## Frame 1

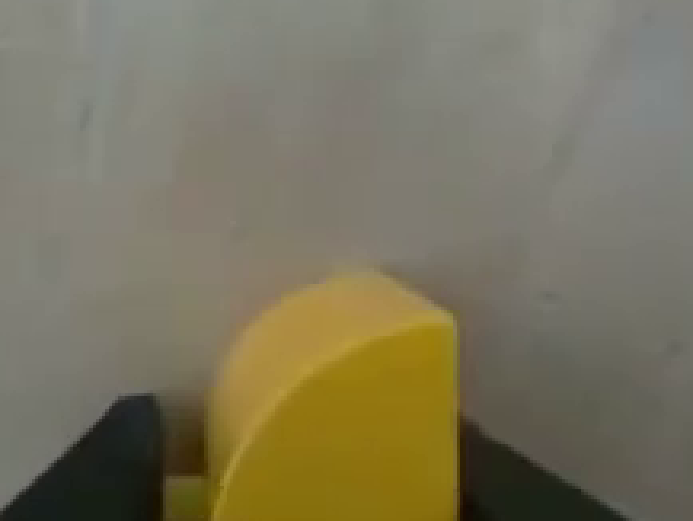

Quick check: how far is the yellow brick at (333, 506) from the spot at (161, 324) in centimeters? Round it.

3 centimeters

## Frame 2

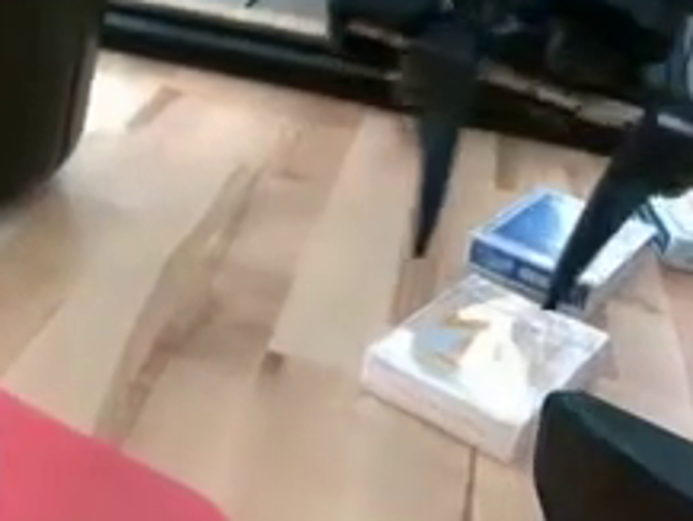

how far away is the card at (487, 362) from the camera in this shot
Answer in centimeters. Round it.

42 centimeters

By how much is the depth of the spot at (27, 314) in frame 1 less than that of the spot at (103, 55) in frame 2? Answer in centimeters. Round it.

61 centimeters

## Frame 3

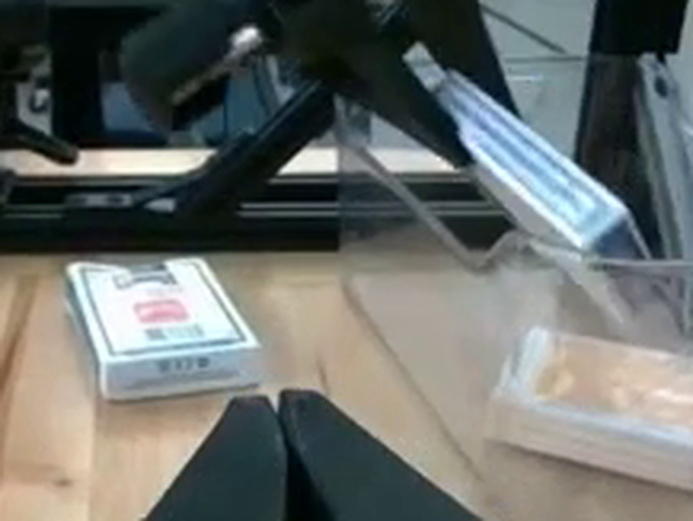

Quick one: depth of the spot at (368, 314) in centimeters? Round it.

48 centimeters

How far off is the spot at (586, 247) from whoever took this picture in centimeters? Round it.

33 centimeters

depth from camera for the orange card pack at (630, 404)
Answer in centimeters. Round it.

35 centimeters

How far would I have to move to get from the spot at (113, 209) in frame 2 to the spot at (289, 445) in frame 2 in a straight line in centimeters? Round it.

19 centimeters

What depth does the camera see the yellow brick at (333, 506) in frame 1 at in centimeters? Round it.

8 centimeters

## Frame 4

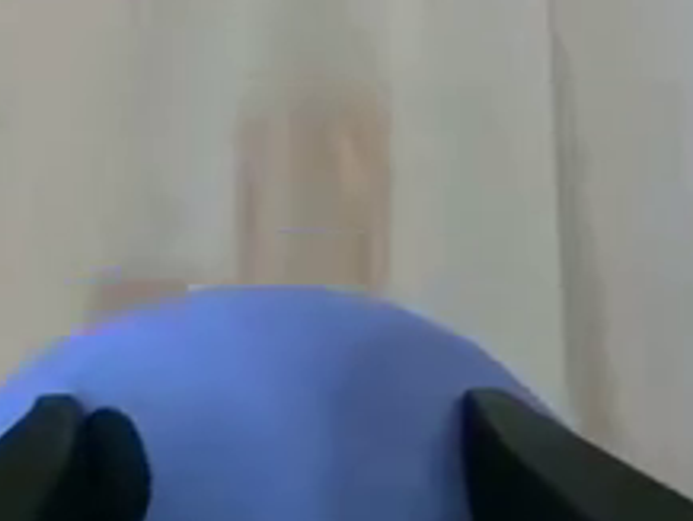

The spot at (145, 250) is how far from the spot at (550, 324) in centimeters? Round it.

11 centimeters

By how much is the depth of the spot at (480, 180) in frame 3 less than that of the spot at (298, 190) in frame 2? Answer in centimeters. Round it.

20 centimeters

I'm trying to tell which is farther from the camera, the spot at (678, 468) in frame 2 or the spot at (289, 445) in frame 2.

The spot at (289, 445) in frame 2

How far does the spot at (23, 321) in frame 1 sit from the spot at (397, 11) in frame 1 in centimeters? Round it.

5 centimeters

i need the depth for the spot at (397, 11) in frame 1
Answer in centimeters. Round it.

10 centimeters

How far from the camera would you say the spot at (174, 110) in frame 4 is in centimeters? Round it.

31 centimeters

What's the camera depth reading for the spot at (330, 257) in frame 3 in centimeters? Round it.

55 centimeters

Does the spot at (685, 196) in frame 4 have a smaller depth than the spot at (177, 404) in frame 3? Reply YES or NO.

YES

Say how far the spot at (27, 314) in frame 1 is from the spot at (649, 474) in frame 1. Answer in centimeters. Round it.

7 centimeters

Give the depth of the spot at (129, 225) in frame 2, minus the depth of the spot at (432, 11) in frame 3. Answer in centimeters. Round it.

13 centimeters

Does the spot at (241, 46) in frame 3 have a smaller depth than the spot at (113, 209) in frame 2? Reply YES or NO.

YES

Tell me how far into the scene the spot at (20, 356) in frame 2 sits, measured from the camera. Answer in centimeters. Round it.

38 centimeters

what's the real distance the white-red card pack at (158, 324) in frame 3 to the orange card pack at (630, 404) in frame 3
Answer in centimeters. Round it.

19 centimeters

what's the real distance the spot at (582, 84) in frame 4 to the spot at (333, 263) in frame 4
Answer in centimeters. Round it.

8 centimeters

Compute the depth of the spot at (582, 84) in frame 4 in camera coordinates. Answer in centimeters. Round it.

29 centimeters

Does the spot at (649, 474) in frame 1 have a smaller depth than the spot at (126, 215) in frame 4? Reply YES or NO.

YES

